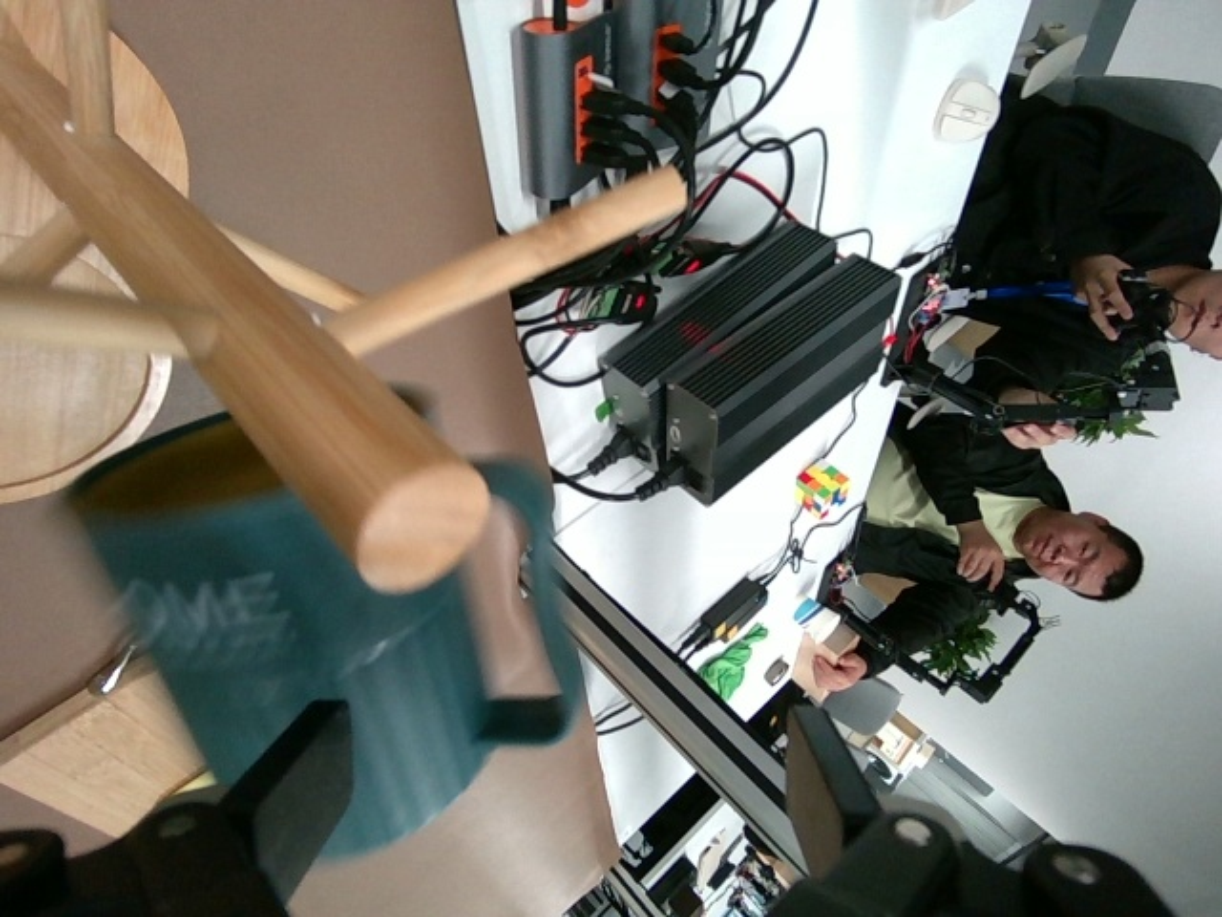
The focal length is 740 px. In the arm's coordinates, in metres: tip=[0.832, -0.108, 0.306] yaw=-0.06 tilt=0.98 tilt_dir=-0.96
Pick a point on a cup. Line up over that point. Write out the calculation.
Cup: at (256, 619)
Where the gripper would land: (486, 655)
Gap right in the picture ≈ -0.037 m
Gap up in the picture ≈ 0.039 m
Picture right, in the arm's axes = (cos(yaw), sin(yaw)) = (cos(-0.06), sin(-0.06)) = (0.998, -0.060)
Picture up, in the arm's axes = (-sin(yaw), cos(yaw)) = (0.060, 0.998)
Move = gap right · picture right + gap up · picture up = -0.037 · (0.998, -0.060) + 0.039 · (0.060, 0.998) = (-0.035, 0.041) m
Target = tip + move = (0.832, -0.108) + (-0.035, 0.041) = (0.797, -0.067) m
Length of the move = √((-0.035)² + 0.041²) = 0.054 m
Already lined up (within 0.02 m)? 0.054 ≥ 0.02, so no
